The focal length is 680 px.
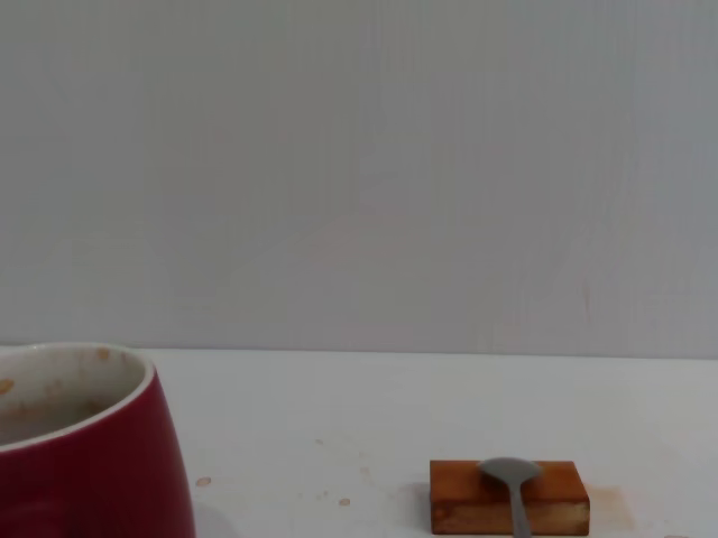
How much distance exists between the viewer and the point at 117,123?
421 millimetres

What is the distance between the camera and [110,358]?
237 mm

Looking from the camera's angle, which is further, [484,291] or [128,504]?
[484,291]

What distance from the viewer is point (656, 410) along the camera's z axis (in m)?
0.369

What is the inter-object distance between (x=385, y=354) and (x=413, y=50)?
0.192 metres

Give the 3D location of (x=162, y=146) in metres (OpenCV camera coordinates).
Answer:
(-0.127, -0.077, 0.423)

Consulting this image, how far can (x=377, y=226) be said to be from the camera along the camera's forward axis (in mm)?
428

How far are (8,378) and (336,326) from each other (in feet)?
0.792

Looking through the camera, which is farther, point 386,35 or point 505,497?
point 386,35

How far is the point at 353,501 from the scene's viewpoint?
0.294 m

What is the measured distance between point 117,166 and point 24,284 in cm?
11.1

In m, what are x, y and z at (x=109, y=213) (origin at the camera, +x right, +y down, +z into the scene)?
(-0.166, -0.037, 0.441)

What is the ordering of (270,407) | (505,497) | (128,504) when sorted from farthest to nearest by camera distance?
1. (270,407)
2. (505,497)
3. (128,504)

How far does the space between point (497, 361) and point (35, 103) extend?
330mm

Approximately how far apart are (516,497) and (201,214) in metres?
0.266

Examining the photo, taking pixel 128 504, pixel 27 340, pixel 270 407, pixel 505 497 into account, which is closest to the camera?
pixel 128 504

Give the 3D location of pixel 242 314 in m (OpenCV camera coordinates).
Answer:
(-0.083, 0.029, 0.455)

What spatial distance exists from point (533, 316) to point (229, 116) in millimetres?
228

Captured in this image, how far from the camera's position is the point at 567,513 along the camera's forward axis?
0.864ft

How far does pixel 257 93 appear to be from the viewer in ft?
1.337

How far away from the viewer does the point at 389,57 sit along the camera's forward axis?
394 mm

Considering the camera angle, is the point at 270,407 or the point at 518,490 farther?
the point at 270,407

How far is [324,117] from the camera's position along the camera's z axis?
0.409 meters
